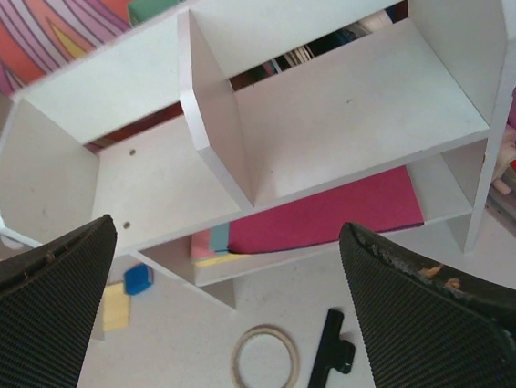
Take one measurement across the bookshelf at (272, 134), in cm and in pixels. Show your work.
Physical size ≈ 40.7 cm
Opposite edges: (2, 134), (500, 134)
Apparent size = 500 - 2 = 498 px
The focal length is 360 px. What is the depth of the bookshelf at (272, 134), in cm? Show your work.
Depth = focal length · physical size / apparent size = 360 · 40.7 / 498 = 29.4 cm
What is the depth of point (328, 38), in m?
0.398
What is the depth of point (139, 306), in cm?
60.5
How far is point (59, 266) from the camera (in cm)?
10.2
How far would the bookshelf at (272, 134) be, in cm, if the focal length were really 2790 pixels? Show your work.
Depth = focal length · physical size / apparent size = 2790 · 40.7 / 498 = 228.0 cm
